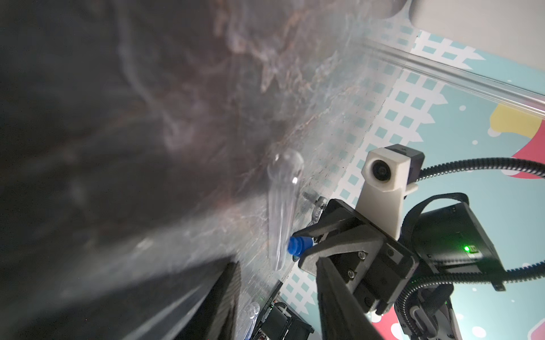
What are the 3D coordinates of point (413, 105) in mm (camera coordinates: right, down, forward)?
(444, -177, 608)

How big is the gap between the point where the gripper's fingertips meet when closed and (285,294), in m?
0.919

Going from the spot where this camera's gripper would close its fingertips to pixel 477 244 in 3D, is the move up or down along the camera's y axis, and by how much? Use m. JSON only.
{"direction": "down", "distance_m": 0.027}

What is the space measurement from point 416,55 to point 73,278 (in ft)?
2.528

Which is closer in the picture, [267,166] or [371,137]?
[267,166]

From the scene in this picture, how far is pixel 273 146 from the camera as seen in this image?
0.068 meters

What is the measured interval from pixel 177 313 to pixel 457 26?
220mm

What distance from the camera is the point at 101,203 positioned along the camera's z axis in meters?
0.028

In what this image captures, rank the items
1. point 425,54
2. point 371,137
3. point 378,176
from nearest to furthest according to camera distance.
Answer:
1. point 378,176
2. point 425,54
3. point 371,137

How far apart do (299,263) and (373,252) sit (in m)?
0.081

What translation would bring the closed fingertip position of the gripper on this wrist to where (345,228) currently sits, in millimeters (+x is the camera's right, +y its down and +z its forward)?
(80, 18, 122)

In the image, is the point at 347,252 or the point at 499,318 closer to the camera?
the point at 347,252

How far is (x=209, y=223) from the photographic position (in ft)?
0.188

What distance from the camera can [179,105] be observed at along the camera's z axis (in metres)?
0.031

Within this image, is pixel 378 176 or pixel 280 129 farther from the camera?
pixel 378 176

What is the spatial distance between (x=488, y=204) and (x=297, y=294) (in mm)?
729

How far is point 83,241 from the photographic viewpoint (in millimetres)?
28

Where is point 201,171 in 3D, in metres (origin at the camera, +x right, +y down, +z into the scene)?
(-0.016, 0.001, 0.043)

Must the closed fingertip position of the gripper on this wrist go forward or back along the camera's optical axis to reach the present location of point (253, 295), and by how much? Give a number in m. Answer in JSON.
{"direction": "forward", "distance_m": 0.124}

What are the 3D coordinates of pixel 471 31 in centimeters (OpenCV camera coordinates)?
(13.1, -8.4, 12.6)

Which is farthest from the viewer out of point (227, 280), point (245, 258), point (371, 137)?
point (371, 137)

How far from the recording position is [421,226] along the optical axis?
0.234 meters

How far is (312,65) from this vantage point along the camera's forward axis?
6.4cm

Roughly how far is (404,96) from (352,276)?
62.5cm

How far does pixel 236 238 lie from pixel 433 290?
29.1 centimetres

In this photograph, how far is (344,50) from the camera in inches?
3.21

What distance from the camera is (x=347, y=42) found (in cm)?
8.0
